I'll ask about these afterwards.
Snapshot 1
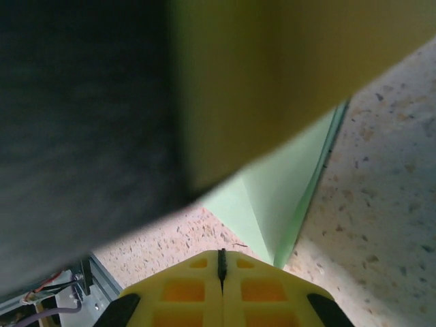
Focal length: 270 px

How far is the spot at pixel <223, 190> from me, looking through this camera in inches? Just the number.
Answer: 5.1
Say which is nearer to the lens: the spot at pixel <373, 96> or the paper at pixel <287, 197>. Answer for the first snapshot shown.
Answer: spot at pixel <373, 96>
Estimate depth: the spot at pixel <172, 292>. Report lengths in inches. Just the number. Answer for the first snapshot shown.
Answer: 2.8
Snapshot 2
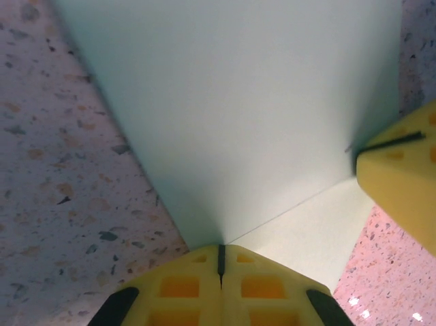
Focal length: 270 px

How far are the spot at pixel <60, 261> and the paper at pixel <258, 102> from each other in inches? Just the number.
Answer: 2.9
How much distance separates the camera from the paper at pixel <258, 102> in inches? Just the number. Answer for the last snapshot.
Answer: 3.2
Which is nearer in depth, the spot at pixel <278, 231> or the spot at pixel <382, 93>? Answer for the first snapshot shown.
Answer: spot at pixel <382, 93>
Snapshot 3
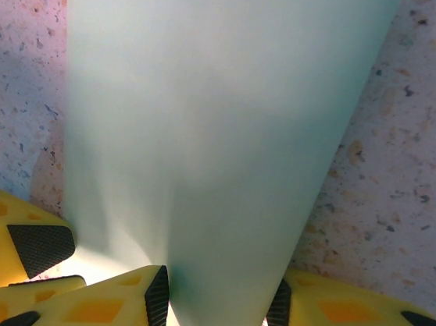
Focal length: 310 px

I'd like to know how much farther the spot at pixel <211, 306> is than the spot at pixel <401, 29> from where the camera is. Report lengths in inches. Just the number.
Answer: 1.3
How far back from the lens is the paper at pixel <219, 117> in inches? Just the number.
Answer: 3.2
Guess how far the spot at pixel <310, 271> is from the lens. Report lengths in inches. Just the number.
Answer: 3.4
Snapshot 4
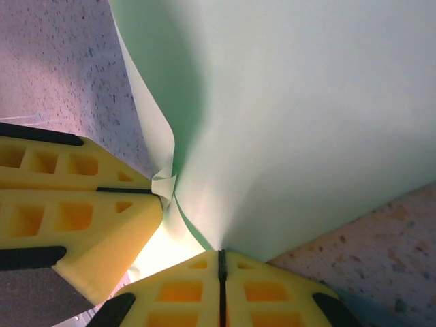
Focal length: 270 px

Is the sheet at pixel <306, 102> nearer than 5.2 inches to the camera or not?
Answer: Yes
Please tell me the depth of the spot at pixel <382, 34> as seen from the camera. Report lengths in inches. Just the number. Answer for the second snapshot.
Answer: 3.6
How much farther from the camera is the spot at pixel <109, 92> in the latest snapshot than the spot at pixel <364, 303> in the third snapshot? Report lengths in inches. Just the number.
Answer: 2.4
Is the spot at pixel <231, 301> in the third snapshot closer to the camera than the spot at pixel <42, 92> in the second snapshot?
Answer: No
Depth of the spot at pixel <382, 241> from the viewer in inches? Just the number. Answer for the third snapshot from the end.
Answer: 5.0
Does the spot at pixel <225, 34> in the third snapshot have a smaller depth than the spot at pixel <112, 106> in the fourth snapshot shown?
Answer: Yes
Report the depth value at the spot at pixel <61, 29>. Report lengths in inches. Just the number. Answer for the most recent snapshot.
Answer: 6.1
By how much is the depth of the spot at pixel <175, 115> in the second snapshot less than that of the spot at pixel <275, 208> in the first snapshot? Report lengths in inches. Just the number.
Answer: 1.3
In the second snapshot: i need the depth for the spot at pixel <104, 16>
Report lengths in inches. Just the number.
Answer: 2.4
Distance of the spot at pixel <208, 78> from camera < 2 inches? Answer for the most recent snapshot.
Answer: No
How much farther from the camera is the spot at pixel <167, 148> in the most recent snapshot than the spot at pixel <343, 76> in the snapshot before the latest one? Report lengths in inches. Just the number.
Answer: 1.3
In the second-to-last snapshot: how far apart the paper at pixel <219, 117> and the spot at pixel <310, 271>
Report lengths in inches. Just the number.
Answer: 2.0
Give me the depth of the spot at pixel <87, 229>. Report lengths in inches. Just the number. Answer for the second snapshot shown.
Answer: 2.9
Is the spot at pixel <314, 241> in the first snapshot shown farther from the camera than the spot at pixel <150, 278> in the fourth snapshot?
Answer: Yes
